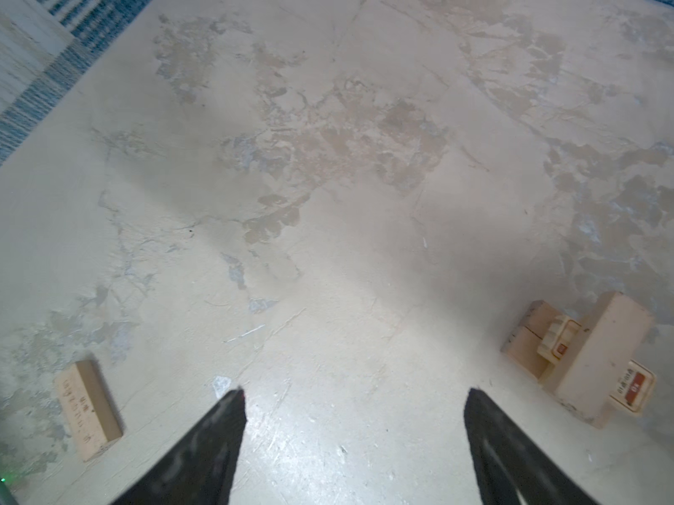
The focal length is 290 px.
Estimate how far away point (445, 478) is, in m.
0.215
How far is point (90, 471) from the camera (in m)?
0.245
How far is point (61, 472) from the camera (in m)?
0.247
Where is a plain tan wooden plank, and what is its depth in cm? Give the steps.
Position in the image: (583, 379)
Edges: (566, 406), (634, 301)
Size in the image = √((634 − 566)² + (406 − 301)²) = 125 px
Real size ≈ 7.4 cm
Distance from the camera = focal length × real size ÷ size in the image = 290 × 7.4 ÷ 125 = 17.2 cm
